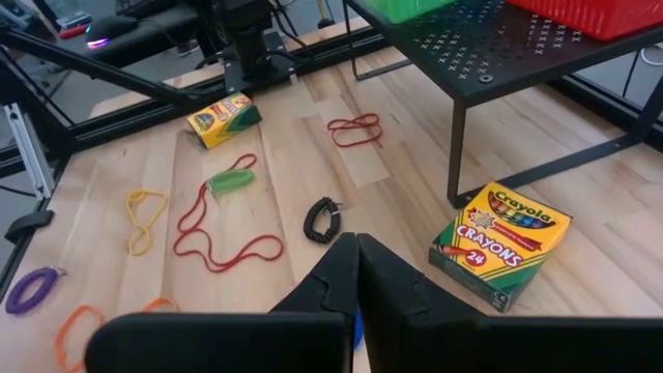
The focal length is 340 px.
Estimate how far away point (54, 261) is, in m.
0.407
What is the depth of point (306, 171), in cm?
42.4
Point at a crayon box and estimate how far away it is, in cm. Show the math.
Location: (500, 244)
Edges: (461, 210), (538, 268)
Size in pixels = √((538 - 461)² + (268 - 210)²) = 96 px
True size ≈ 7.5 cm
Depth = focal length × true size / size in pixels = 340 × 7.5 / 96 = 26.6 cm
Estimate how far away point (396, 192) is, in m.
0.370
